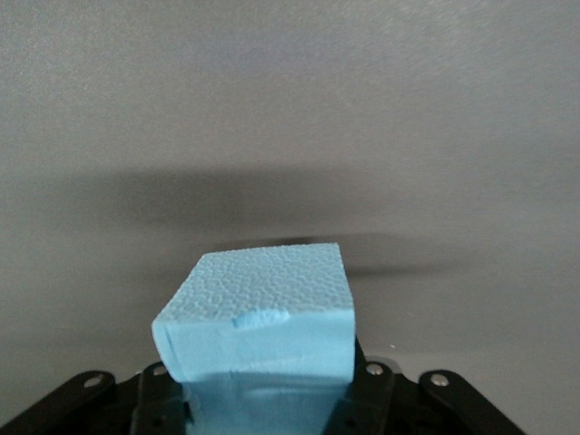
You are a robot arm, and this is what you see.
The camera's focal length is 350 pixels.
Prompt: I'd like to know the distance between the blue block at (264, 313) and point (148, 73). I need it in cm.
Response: 12.9 centimeters

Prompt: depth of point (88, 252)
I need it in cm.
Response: 19.5 centimeters

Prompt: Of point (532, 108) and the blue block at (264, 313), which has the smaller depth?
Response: the blue block at (264, 313)

